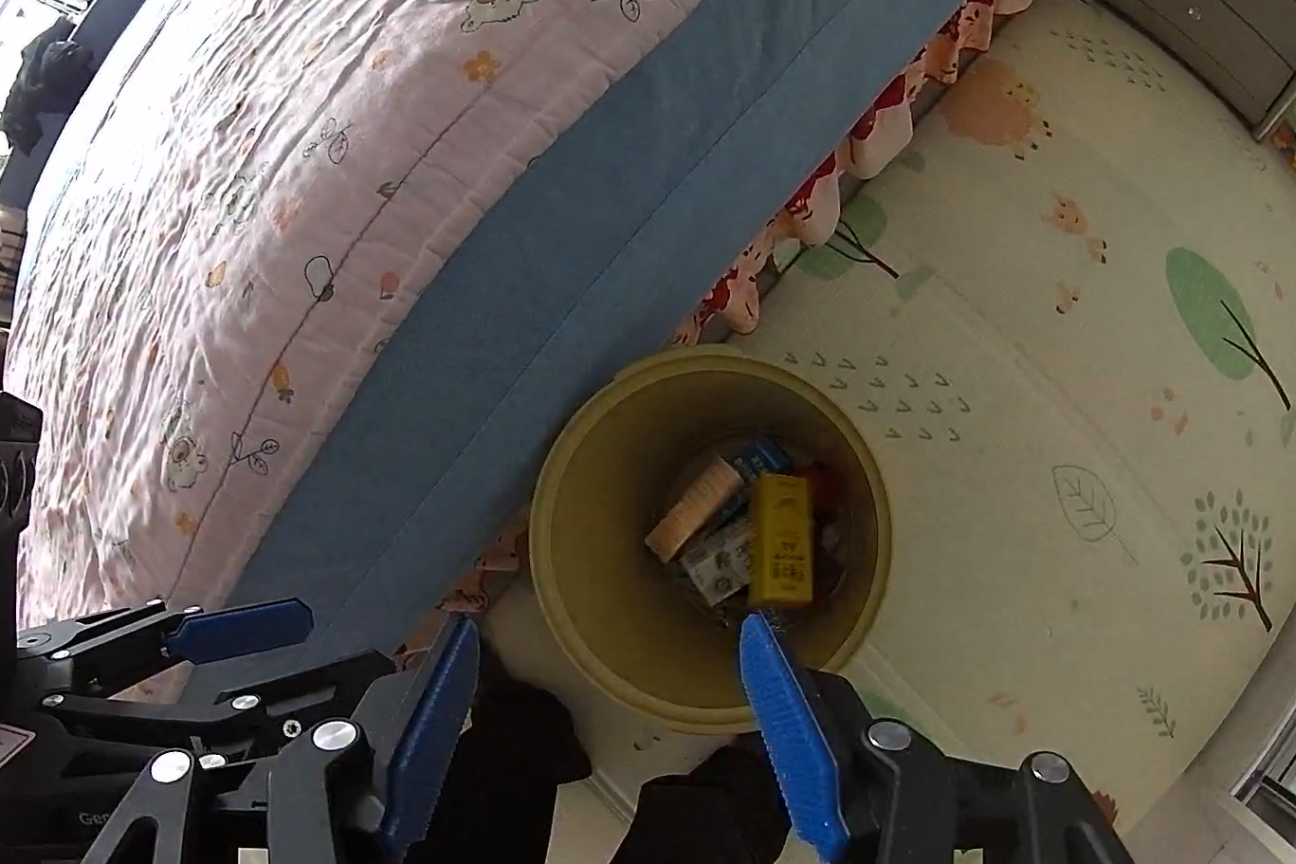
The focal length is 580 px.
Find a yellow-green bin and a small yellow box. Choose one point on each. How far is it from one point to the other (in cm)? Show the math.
Yellow-green bin: pixel (619, 617), depth ≈ 53.1 cm
Small yellow box: pixel (783, 502), depth ≈ 54.5 cm
Offset across the image ≈ 19.1 cm
Depth offset = 54.5 - 53.1 = 1.4 cm
Straight-line distance = √(offset across the image² + depth offset²) = √(19.1² + 1.4²) = 19.2 cm
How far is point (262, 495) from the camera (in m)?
0.307
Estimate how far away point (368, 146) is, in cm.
23.9
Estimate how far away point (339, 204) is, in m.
0.247
